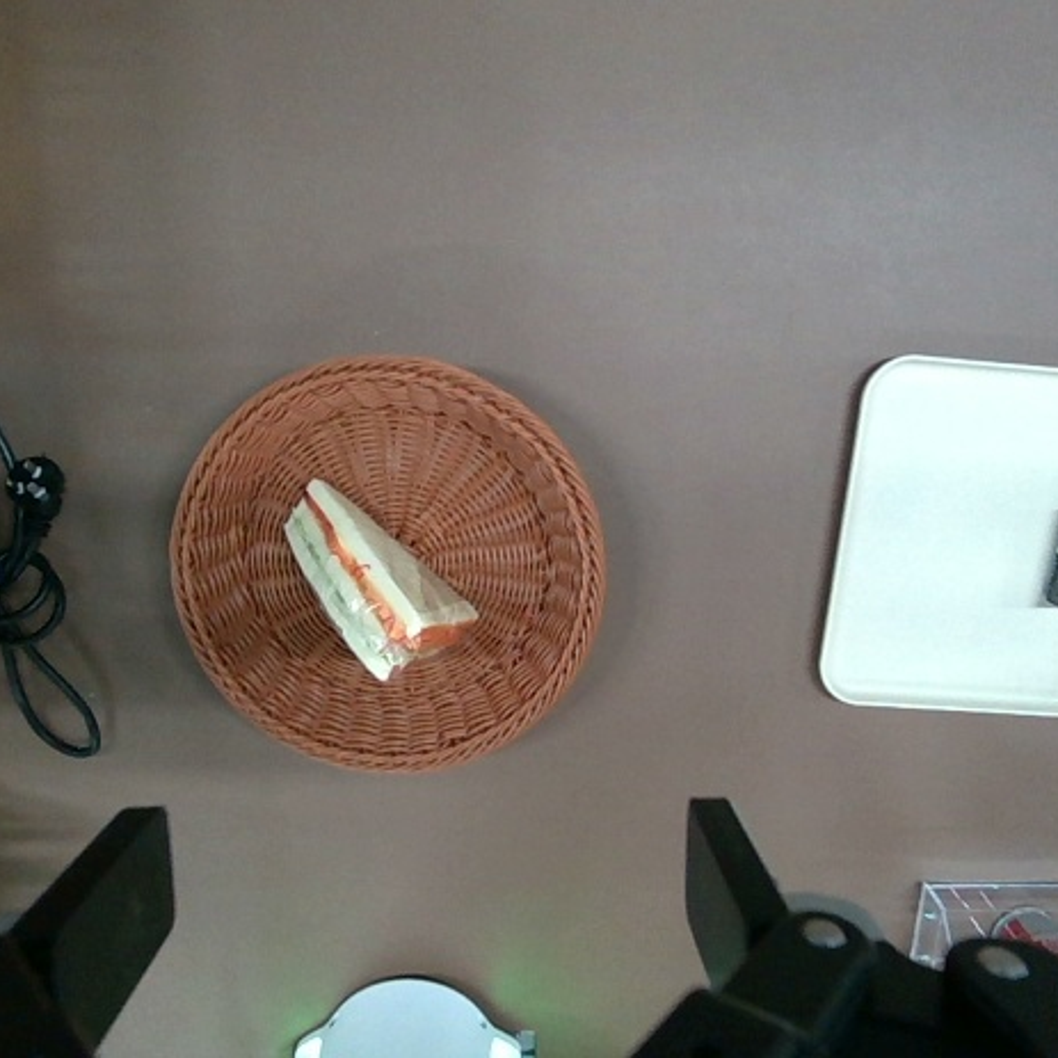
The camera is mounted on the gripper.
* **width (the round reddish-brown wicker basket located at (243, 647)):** 29.1 cm
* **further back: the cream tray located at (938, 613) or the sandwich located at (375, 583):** the cream tray
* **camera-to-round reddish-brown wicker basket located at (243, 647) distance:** 63.1 cm
